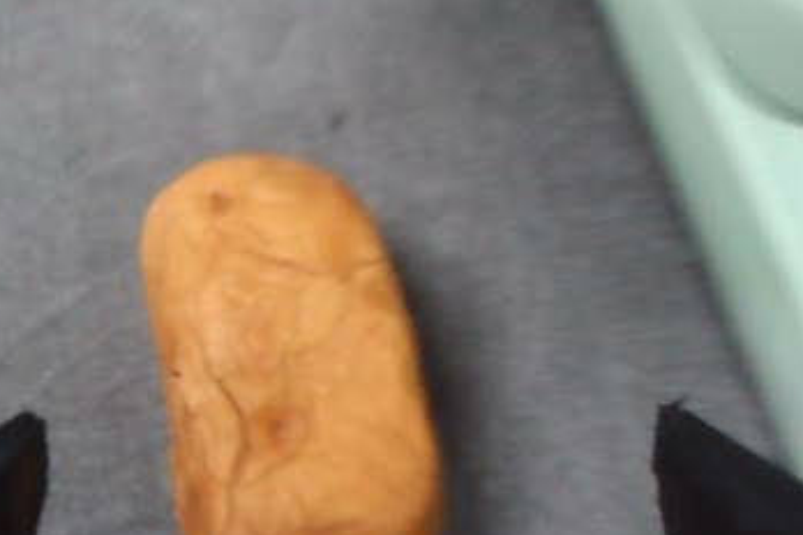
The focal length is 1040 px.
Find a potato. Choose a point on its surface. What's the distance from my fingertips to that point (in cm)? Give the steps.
Where the fingertips would meet: at (359, 444), depth ≈ 12.3 cm
Potato: at (291, 393), depth ≈ 18.2 cm
Forward = object depth − fingertip depth = 18.2 − 12.3 = 5.9 cm
Right of the fingertips ≈ -1.1 cm
Down from the fingertips ≈ 0.5 cm
Straight-line distance = √(forward² + right² + down²) = √(5.9² + (-1.1)² + 0.5²) = 6.0 cm
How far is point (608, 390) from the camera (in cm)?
23.6
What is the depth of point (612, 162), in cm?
26.1
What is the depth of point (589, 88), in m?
0.27
